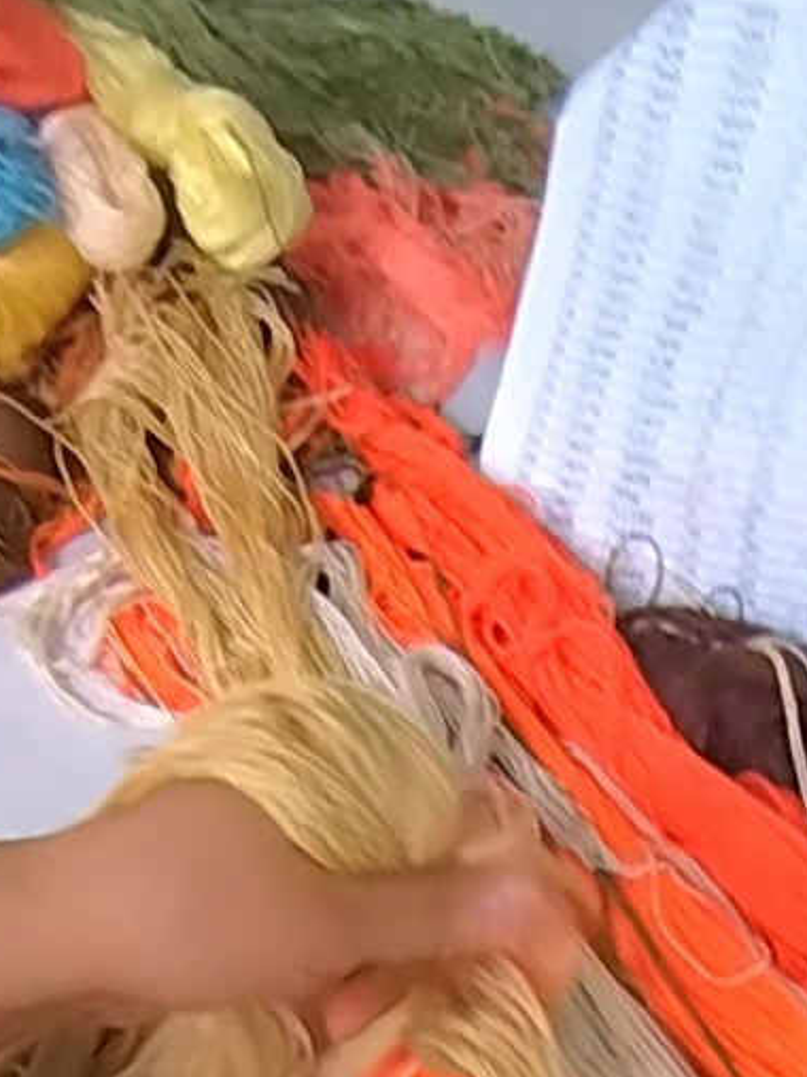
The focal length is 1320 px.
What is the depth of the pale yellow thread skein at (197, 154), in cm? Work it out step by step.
Edges: (71, 11), (256, 274)
True size ≈ 13.3 cm
Size in the image = √((256 - 71)² + (274 - 11)²) = 322 px
Distance = focal length · true size / size in the image = 1320 · 13.3 / 322 = 54.5 cm
